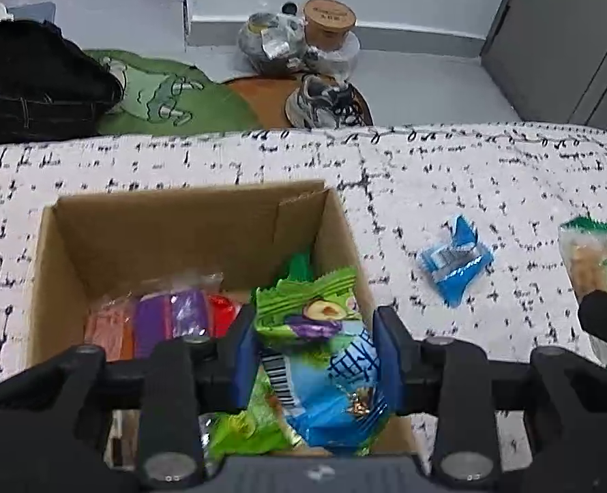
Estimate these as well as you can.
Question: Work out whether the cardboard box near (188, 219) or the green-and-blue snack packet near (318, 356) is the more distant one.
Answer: The cardboard box

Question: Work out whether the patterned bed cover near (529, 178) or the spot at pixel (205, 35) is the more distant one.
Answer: The spot at pixel (205, 35)

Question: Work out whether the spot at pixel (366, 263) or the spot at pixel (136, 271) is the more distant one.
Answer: The spot at pixel (366, 263)

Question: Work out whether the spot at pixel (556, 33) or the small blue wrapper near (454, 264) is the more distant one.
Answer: The spot at pixel (556, 33)

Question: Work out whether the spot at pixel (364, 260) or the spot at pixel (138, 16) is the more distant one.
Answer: The spot at pixel (138, 16)

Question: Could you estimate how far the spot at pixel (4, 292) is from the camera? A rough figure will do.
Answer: Roughly 30 cm

